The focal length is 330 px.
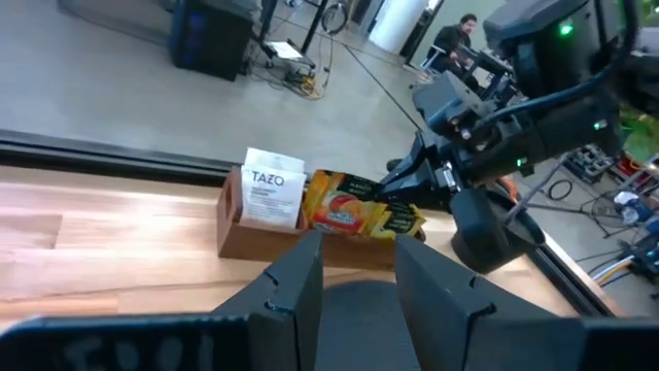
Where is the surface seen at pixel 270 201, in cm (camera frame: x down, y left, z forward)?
(1.3, 6.6, 35.5)

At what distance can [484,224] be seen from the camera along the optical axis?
9.56 inches

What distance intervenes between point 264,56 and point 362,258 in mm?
3017

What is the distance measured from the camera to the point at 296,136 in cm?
239.2

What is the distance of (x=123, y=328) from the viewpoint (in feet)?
0.116

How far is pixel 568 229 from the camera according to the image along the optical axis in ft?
10.828

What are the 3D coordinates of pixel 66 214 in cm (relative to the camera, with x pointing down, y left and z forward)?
(2.4, 24.2, 30.0)

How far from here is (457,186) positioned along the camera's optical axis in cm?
28.6

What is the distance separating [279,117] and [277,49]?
3.114 ft

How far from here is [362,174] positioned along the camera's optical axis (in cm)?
239.9

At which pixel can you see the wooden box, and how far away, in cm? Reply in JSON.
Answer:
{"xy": [270, 235], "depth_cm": 34.0}

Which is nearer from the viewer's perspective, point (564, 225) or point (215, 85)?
point (215, 85)

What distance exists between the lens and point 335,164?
2.345 m

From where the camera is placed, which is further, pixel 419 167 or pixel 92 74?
pixel 92 74

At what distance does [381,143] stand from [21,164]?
2.779 m

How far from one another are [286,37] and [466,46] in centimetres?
206.5

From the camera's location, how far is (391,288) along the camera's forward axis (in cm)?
41.8

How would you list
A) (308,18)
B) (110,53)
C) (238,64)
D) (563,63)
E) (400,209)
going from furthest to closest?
(308,18) > (238,64) > (110,53) > (400,209) > (563,63)
